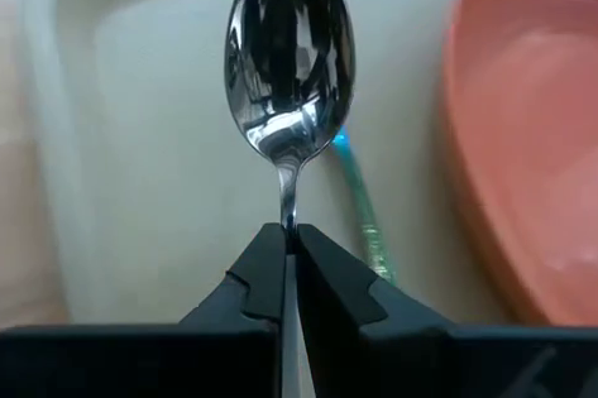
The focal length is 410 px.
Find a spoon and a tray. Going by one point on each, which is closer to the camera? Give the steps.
Spoon: at (288, 37), depth ≈ 10.1 cm
Tray: at (162, 190), depth ≈ 14.1 cm
Comparison: 10.1 < 14.1
Answer: spoon
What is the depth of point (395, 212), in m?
0.156
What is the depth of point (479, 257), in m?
0.155
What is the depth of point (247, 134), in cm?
10.7
